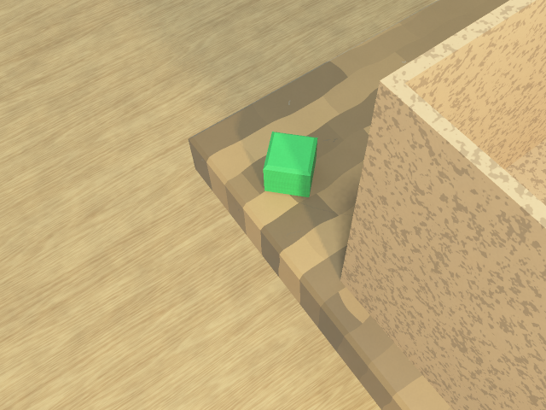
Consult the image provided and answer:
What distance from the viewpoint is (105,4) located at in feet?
5.218

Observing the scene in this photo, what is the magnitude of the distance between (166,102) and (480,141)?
126.5 centimetres

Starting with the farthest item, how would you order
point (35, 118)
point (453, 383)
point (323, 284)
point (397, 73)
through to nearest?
point (35, 118) → point (323, 284) → point (453, 383) → point (397, 73)

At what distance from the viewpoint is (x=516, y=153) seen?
0.257 metres

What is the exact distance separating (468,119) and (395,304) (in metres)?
0.068

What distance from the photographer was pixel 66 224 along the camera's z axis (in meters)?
1.249

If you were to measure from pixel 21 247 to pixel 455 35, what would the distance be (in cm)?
122.5

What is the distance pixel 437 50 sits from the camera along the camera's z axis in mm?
144

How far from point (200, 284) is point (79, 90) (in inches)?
23.83

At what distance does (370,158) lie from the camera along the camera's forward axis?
0.537 feet

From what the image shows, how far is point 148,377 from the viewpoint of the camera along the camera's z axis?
1082 millimetres

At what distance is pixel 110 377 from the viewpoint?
1.084 meters

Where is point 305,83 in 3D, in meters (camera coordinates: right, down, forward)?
(0.017, -0.062, 0.297)

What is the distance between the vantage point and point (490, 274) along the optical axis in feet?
0.475

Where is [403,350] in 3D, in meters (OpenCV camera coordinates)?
(0.050, 0.056, 0.226)

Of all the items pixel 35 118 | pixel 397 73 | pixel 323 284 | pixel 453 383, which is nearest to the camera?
pixel 397 73

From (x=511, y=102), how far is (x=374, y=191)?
0.067m

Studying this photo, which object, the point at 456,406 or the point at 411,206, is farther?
the point at 456,406

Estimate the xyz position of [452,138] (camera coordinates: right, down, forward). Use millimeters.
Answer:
(40, -15, 130)

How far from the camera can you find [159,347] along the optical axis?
1.111 meters

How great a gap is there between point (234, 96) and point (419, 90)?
1.298 metres

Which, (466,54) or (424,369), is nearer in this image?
(466,54)
